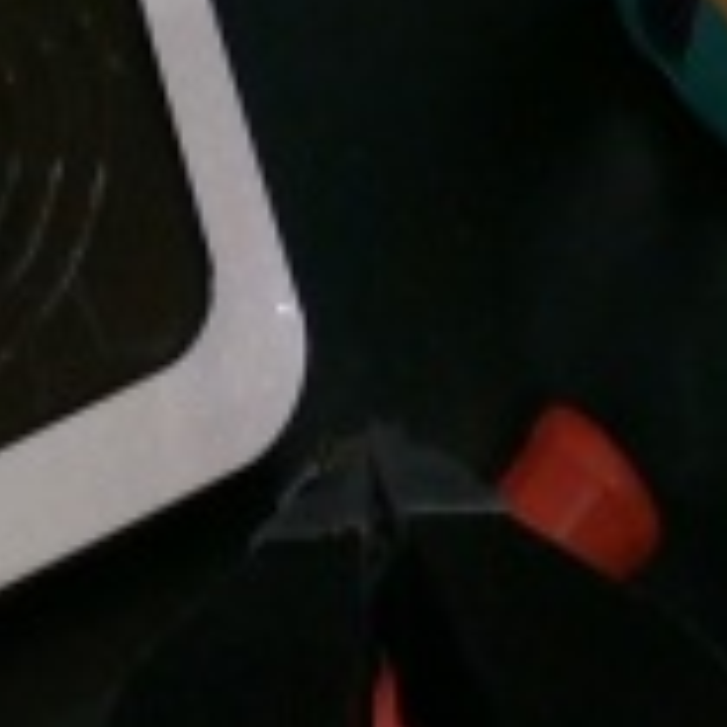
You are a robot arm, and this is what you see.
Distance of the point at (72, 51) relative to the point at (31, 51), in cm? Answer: My estimate is 1.0 centimeters.
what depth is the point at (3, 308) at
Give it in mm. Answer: It's about 237 millimeters away.
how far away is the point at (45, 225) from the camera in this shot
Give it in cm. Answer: 24.2 centimeters.
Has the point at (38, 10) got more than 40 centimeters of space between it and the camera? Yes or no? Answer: No.
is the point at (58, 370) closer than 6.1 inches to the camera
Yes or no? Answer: No.
